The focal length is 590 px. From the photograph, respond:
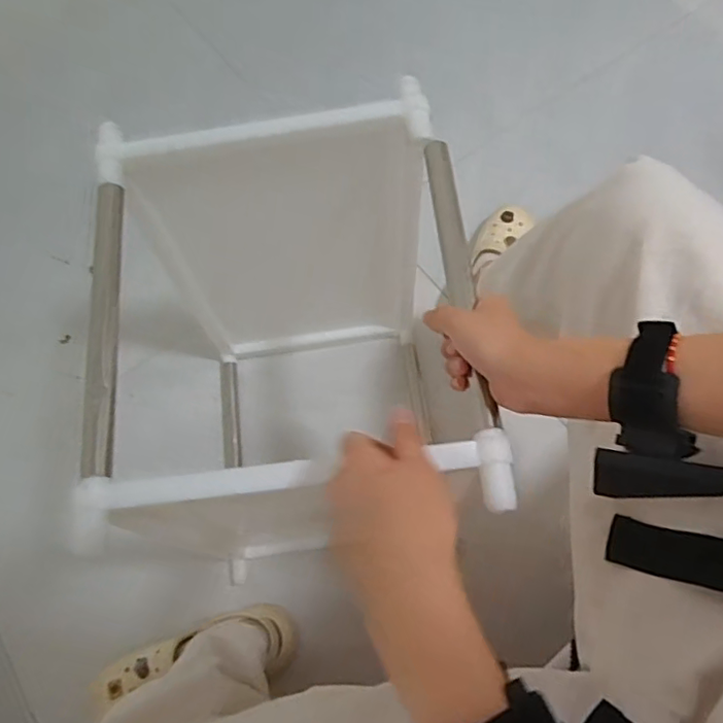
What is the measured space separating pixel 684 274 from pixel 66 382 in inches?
35.67

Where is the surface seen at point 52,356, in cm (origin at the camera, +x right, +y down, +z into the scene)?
(-50.9, -0.8, 97.3)

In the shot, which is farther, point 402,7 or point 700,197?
point 402,7

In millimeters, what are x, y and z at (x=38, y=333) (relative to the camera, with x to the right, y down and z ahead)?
(-530, -47, 971)

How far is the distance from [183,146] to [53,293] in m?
0.599

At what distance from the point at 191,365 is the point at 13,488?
0.316m

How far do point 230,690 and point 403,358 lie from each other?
1.695 ft

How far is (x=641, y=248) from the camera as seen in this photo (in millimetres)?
446

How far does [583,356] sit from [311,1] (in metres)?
1.266

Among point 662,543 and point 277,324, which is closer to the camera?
point 662,543

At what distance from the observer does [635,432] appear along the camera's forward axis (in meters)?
0.347

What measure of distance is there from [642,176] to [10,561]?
3.018 feet

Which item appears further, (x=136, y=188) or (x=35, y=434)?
(x=35, y=434)

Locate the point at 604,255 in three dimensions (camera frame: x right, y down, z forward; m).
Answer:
(0.195, -0.085, 0.476)

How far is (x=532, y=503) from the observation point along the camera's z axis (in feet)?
2.797

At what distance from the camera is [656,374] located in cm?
32.1

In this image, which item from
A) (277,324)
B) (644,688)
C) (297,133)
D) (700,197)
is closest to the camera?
(644,688)

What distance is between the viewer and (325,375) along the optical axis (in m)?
0.893

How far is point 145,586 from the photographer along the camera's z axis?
837 mm

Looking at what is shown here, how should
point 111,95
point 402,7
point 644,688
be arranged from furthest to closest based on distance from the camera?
point 111,95 > point 402,7 > point 644,688

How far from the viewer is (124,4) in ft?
4.344

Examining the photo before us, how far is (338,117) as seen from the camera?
0.518 meters

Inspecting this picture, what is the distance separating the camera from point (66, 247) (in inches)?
39.30
